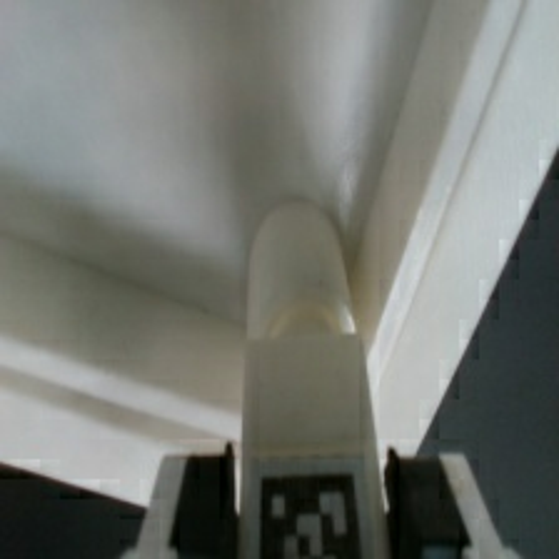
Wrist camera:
What's the z-distance of the surface at [268, 205] from the camera?
a: 5.0 inches
b: 8.0 inches
a

Tell me: the surface at [365, 228] or the leg at [305, 350], which is nearer the camera?
a: the leg at [305, 350]
b: the surface at [365, 228]
a

How much is the distance from the surface at [355, 168] to the leg at [305, 350]?
a: 2.1 inches
b: 3.9 inches
c: 7.1 inches
a

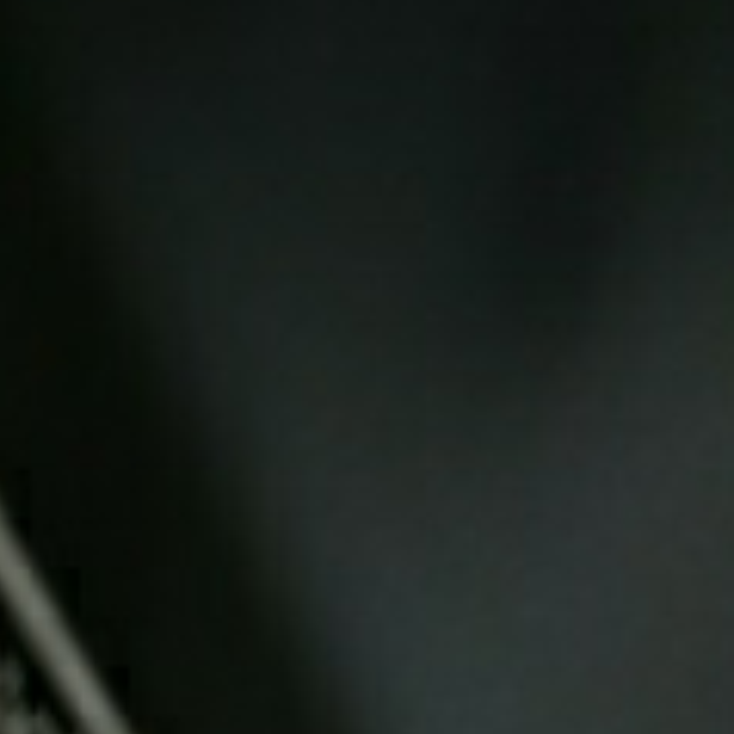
What's the z-distance of the surface at [15, 545] from the camera?
a: 9.7 inches
b: 4.9 inches
c: 2.5 inches
b

How much is the distance from the surface at [342, 527] to the surface at [218, 299]?
a: 0.3 inches
b: 0.9 inches
c: 0.2 inches
d: 0.5 inches
b

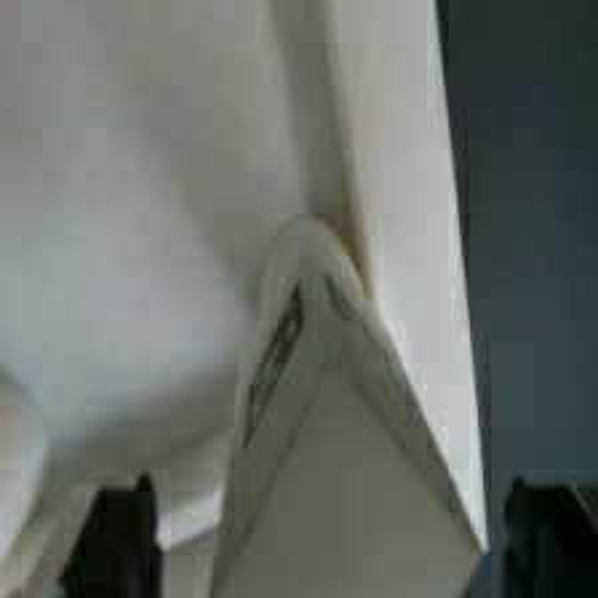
What's the z-distance of the leg at [335, 401] from the camera?
a: 2.3 inches
b: 4.9 inches
a

How much is the distance from the surface at [551, 431] to the leg at [335, 401]?
a: 3.5 inches
b: 5.7 inches
b

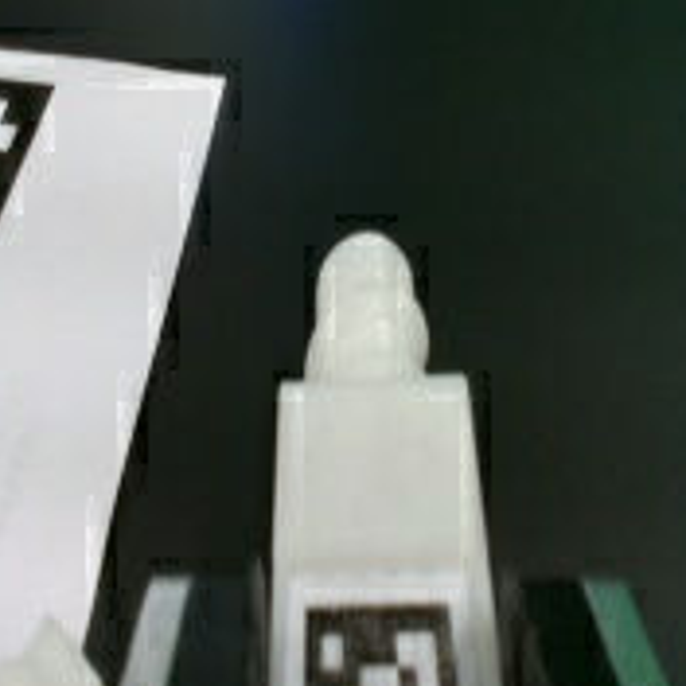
What's the z-distance of the marker board at [56, 302] from the camera?
a: 3.7 inches
b: 2.4 inches
c: 5.8 inches
d: 8.9 inches
c

How much is the distance from the surface at [333, 95] to the surface at [419, 40]?
a: 0.8 inches
b: 1.2 inches
b

